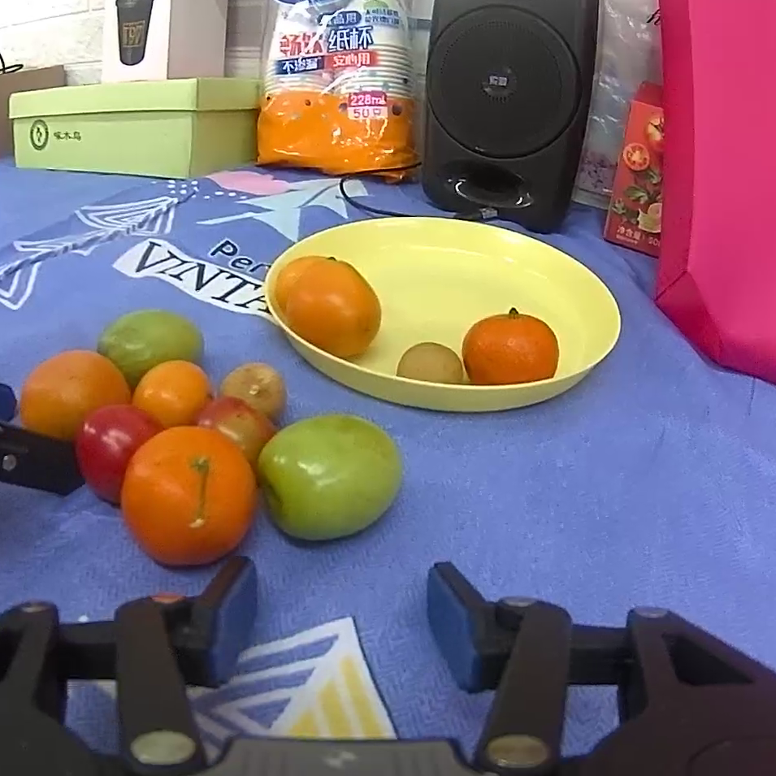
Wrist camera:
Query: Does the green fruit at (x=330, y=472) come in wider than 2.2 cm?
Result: Yep
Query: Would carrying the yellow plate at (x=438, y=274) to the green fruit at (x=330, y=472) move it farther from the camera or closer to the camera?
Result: Closer
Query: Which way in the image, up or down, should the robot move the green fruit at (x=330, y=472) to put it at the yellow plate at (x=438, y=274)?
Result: Up
